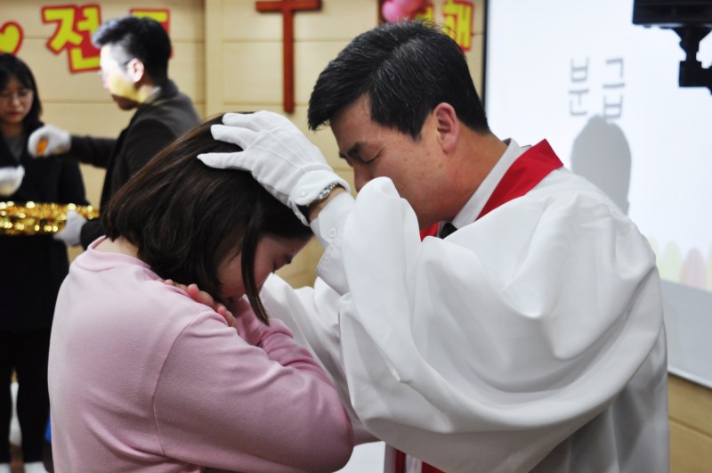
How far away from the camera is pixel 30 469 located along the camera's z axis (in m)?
3.18

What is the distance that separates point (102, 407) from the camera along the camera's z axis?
108cm

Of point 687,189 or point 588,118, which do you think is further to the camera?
point 588,118

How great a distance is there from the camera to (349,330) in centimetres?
101

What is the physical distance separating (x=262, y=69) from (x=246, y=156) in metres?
3.73

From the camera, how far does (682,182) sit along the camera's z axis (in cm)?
235

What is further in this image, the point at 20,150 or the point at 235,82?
the point at 235,82

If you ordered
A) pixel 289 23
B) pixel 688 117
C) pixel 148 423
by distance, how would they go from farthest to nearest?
1. pixel 289 23
2. pixel 688 117
3. pixel 148 423

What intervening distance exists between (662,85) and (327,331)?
141 cm

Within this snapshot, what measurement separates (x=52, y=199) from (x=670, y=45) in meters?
2.16

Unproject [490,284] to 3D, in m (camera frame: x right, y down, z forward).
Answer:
(0.15, 0.05, 0.98)

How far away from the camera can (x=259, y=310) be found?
1267 millimetres

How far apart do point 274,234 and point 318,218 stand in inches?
3.9

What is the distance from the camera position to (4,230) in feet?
9.75

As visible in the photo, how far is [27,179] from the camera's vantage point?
10.1 ft

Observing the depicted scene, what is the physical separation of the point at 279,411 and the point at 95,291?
0.93 feet

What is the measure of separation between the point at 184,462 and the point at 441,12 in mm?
3355

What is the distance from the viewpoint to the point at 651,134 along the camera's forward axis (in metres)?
2.48

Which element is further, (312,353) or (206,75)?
(206,75)

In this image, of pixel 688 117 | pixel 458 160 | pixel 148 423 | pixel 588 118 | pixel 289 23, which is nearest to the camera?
pixel 148 423

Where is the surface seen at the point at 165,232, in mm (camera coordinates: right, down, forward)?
(-257, -5, 1155)

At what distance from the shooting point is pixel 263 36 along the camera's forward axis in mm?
4750

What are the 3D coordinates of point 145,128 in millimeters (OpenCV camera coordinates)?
(-628, -321, 2561)
